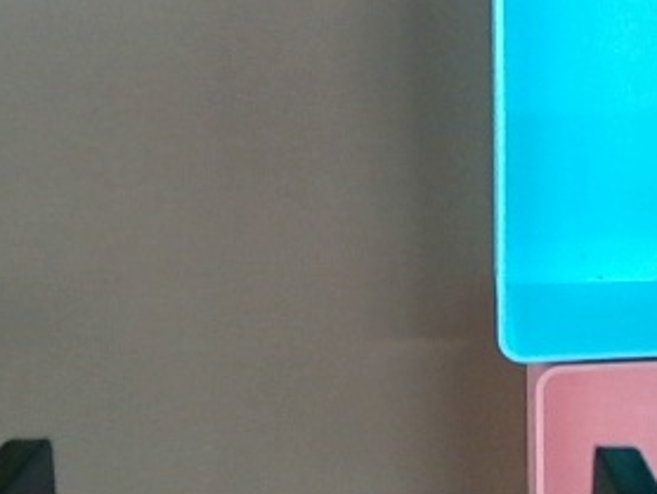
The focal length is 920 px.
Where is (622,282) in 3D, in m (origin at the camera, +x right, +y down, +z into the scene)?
(0.195, 0.023, 0.599)

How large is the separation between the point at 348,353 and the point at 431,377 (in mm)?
58

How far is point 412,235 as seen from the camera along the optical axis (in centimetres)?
60.0

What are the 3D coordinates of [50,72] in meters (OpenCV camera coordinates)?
(-0.175, -0.112, 0.584)

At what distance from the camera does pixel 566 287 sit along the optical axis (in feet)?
1.972

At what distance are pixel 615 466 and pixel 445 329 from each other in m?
0.480

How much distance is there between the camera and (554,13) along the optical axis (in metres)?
0.554

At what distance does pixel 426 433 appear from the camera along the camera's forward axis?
0.640m

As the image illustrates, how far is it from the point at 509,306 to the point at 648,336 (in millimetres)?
89

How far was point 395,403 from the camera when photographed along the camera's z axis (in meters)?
0.635

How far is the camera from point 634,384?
61.7 centimetres

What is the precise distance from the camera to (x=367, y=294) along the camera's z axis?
2.014 ft

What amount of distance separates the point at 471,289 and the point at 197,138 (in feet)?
0.671

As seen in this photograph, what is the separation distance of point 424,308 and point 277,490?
166 millimetres

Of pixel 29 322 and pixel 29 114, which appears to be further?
pixel 29 322

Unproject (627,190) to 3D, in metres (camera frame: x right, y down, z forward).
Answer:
(0.195, -0.037, 0.583)

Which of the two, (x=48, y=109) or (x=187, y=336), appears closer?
(x=48, y=109)

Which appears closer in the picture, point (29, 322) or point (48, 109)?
point (48, 109)

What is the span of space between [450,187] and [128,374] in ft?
0.820

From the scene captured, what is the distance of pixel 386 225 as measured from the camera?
599mm

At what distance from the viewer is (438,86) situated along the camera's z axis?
22.47 inches
